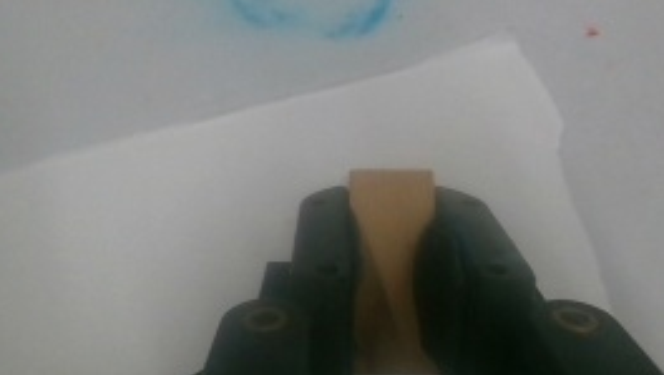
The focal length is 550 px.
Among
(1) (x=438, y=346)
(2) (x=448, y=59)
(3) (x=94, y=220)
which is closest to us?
(1) (x=438, y=346)

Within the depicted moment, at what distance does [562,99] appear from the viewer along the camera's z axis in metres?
0.154

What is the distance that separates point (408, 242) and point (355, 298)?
1.3 cm

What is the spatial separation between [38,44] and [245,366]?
12.2cm

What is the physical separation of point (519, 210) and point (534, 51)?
0.050m

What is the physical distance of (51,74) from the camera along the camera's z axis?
14.4cm

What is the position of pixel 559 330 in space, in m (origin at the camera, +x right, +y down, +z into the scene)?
(0.029, 0.018, 0.068)

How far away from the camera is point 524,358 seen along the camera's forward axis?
7.0 cm

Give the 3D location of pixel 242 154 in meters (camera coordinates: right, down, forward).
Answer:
(-0.022, -0.008, 0.140)

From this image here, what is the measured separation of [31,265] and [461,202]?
0.320 ft

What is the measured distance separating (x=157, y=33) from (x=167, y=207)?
0.050 metres

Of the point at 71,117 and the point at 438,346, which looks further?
the point at 71,117

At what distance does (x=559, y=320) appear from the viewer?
0.229 feet

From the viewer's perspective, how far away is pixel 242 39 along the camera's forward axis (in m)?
0.153

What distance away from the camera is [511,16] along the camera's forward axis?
0.164 meters

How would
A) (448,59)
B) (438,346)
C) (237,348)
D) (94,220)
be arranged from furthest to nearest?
(448,59), (94,220), (438,346), (237,348)

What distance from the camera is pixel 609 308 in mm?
133

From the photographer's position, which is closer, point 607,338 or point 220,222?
point 607,338

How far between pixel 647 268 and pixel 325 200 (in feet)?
0.303

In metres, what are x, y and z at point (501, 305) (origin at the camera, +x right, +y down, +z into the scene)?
(0.023, 0.016, 0.074)

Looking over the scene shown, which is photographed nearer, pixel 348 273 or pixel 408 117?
pixel 348 273

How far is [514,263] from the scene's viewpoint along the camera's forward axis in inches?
3.15

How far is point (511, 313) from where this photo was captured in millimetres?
74
